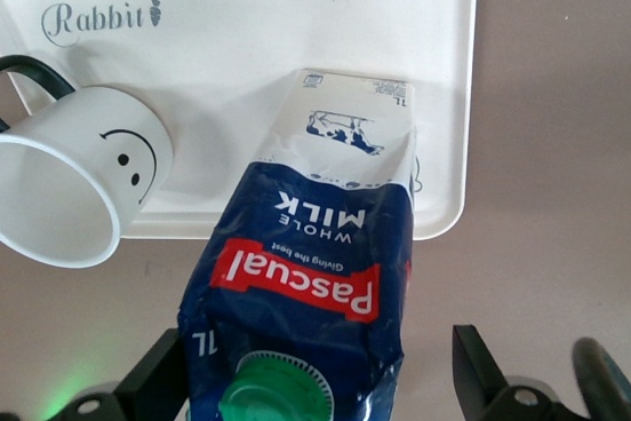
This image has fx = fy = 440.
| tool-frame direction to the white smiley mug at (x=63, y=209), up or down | Up |
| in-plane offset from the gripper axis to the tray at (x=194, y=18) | Left 0.08 metres, up 0.14 metres |
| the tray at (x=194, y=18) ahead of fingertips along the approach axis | 0.13 metres |
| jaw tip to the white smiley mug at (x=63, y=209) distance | 0.22 metres |
